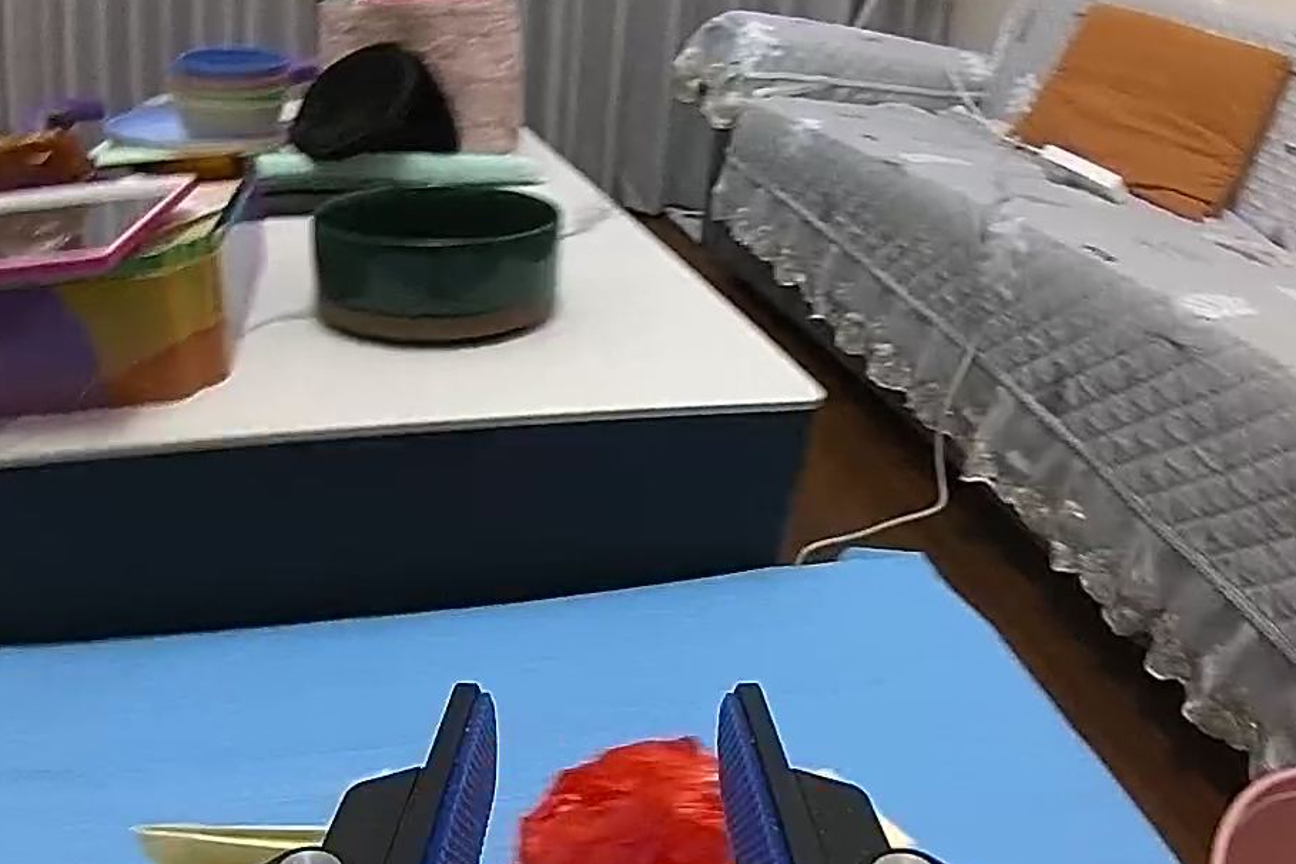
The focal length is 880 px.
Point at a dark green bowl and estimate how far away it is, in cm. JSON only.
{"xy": [436, 260], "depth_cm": 41.7}
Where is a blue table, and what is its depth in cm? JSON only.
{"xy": [39, 784], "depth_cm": 29.5}
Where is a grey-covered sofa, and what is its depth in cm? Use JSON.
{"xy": [1251, 357], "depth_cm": 64.1}
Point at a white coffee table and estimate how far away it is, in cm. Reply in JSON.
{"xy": [466, 357], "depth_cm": 43.9}
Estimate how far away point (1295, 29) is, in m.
1.021
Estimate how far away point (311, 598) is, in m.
0.403
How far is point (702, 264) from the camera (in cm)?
195.6
